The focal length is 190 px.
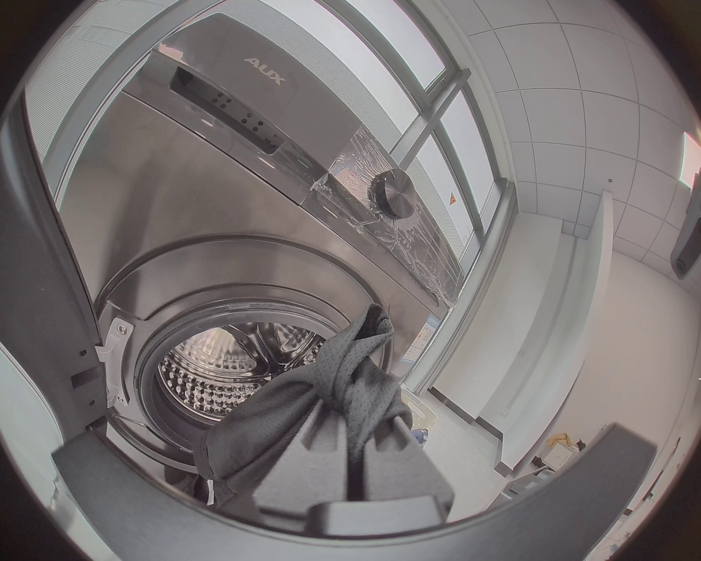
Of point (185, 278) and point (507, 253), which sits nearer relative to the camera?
point (185, 278)

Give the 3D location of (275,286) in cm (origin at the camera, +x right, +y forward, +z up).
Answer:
(-7.7, 18.8, -0.7)

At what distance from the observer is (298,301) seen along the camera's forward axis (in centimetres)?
20.7

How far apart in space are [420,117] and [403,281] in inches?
56.30

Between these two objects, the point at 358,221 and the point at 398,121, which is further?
the point at 398,121

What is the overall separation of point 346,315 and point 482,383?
2.450 metres

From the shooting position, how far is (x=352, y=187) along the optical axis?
0.175 m

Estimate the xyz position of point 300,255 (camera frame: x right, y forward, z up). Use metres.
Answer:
(-0.051, 0.189, 0.024)

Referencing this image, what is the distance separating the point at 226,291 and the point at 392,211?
0.190m

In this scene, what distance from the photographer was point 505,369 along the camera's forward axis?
166.9cm

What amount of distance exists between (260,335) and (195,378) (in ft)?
0.724

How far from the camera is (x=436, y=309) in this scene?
0.355 m

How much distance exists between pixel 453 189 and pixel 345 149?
5.835 ft

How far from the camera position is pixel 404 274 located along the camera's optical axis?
0.871 feet

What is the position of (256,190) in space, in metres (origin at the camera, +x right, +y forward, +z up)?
(-0.079, 0.140, 0.075)

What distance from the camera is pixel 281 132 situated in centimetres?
12.4

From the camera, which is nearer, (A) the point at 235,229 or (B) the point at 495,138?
(A) the point at 235,229

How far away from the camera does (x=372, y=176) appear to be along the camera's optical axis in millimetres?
188

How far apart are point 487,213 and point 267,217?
261.3 cm

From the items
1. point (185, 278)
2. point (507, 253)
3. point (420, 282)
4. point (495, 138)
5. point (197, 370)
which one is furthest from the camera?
point (507, 253)

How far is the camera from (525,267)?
6.208 feet

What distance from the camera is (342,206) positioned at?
0.181 meters

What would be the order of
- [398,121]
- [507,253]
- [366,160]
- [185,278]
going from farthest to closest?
[507,253]
[398,121]
[366,160]
[185,278]
